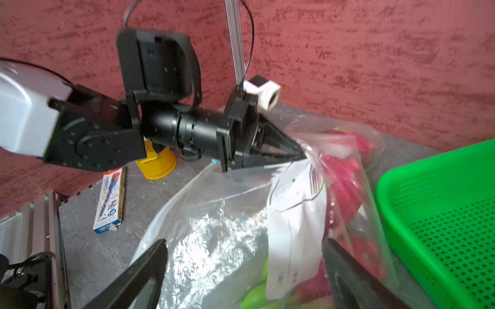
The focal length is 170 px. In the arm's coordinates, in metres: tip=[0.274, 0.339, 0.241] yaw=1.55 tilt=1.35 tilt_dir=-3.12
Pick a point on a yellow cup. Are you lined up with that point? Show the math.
Yellow cup: at (156, 166)
Going straight down, the gripper lands: below the picture
Offset right in the picture ≈ -0.256 m
Offset up in the picture ≈ 0.273 m
Picture right, in the arm's axes = (cos(yaw), sin(yaw)) = (cos(1.55), sin(1.55)) = (0.021, 1.000)
Picture up, in the arm's axes = (-sin(yaw), cos(yaw)) = (-1.000, 0.021)
Move = offset right × picture right + offset up × picture up = -0.256 × (0.021, 1.000) + 0.273 × (-1.000, 0.021) = (-0.278, -0.250) m
Goal = tip + move = (0.274, 0.339) + (-0.278, -0.250) = (-0.004, 0.089) m
Length of the move = √((-0.278)² + (-0.250)²) = 0.374 m
Lined up (within 0.02 m)? 0.374 ≥ 0.02, so no
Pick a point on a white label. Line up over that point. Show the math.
White label: at (295, 208)
Going straight down, the gripper lands: below the picture
Offset right in the picture ≈ 0.038 m
Offset up in the picture ≈ 0.048 m
Picture right, in the arm's axes = (cos(yaw), sin(yaw)) = (cos(1.55), sin(1.55)) = (0.021, 1.000)
Picture up, in the arm's axes = (-sin(yaw), cos(yaw)) = (-1.000, 0.021)
Move = offset right × picture right + offset up × picture up = 0.038 × (0.021, 1.000) + 0.048 × (-1.000, 0.021) = (-0.047, 0.039) m
Goal = tip + move = (0.274, 0.339) + (-0.047, 0.039) = (0.227, 0.378) m
Length of the move = √((-0.047)² + 0.039²) = 0.061 m
Lined up before moving (within 0.02 m)? 0.061 ≥ 0.02, so no
